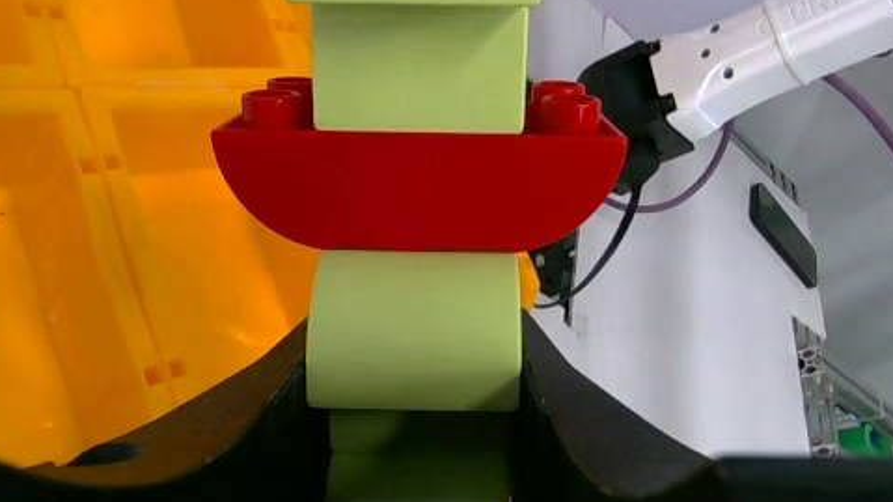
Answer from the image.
Viewing this photo on a small screen that starts at the top and scrolls down, which of the yellow-green lego at column 414, row 331 or the red curved lego at column 325, row 189 comes into view last? Format: JSON
=> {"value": "the yellow-green lego"}
Compared with the red curved lego at column 325, row 189, does the yellow-green lego at column 414, row 331 have more room between it and the photo's bottom edge? Format: JSON
=> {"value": "no"}
